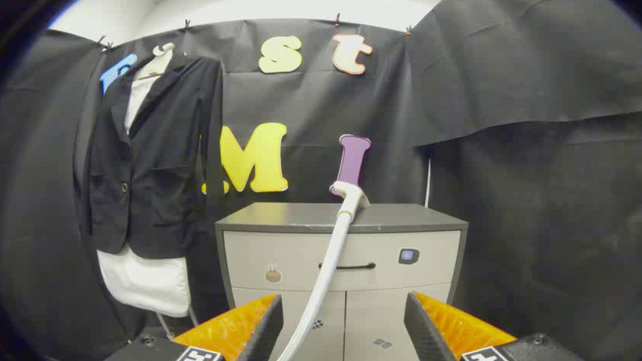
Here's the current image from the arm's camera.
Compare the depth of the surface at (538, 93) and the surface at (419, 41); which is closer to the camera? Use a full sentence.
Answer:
Between the surface at (538, 93) and the surface at (419, 41), the lens is nearest to the surface at (538, 93).
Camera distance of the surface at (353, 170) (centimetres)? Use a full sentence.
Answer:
The surface at (353, 170) sits 102 cm from the camera.
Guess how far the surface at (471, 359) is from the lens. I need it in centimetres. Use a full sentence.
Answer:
Seen from the camera, the surface at (471, 359) lies at a depth of 5 cm.
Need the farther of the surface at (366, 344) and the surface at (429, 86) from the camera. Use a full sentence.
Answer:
From the camera's viewpoint, the farther of the surface at (366, 344) and the surface at (429, 86) is the surface at (429, 86).
